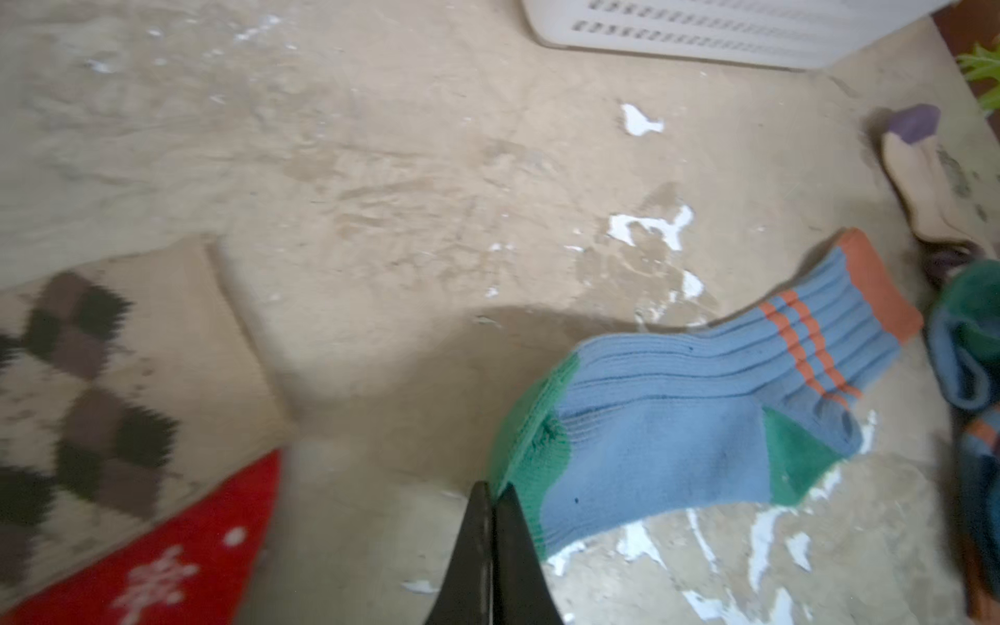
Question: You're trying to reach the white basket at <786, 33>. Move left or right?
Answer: It's right for the white basket at <786, 33>.

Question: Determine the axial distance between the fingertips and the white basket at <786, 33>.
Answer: I'd say 209 millimeters.

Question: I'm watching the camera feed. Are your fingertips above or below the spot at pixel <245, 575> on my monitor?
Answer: In the picture, the fingertips are above the spot at pixel <245, 575>.

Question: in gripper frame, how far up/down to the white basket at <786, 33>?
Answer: It's 133 millimeters up in the gripper's frame.

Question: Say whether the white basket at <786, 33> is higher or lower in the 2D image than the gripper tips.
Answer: The white basket at <786, 33> is higher in the 2D image.

